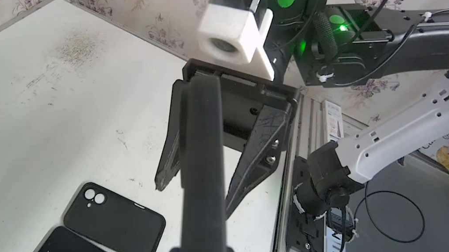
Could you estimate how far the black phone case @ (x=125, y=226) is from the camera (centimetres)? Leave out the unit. 47.7
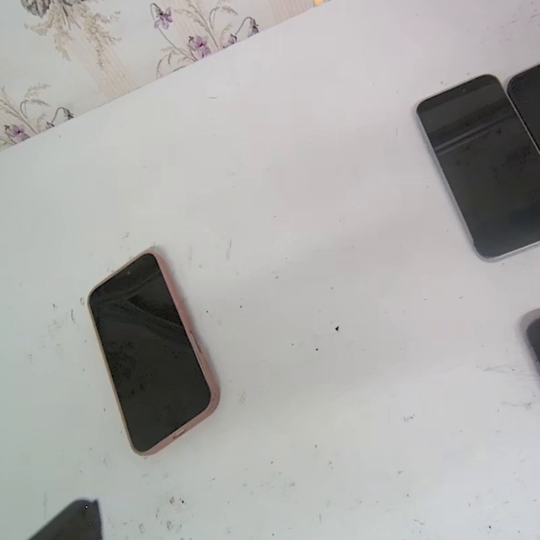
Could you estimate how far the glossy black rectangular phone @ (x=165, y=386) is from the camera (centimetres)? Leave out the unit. 35.1
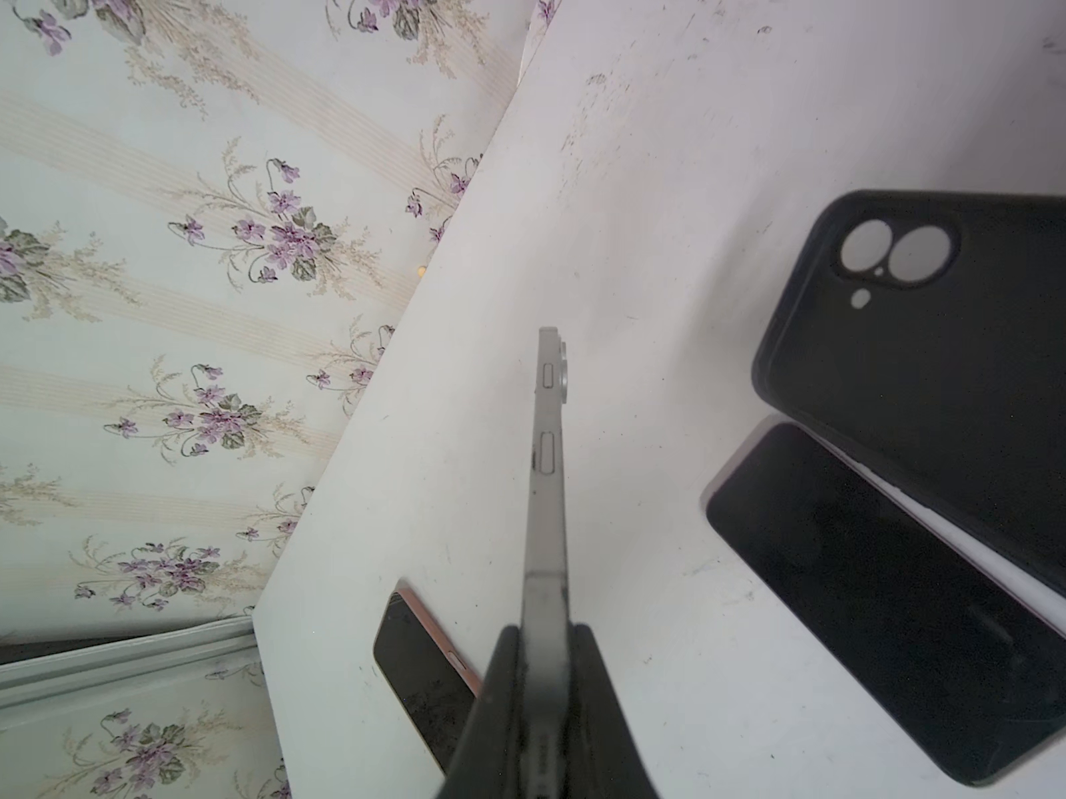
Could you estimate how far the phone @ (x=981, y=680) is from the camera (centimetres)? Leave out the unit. 18.5
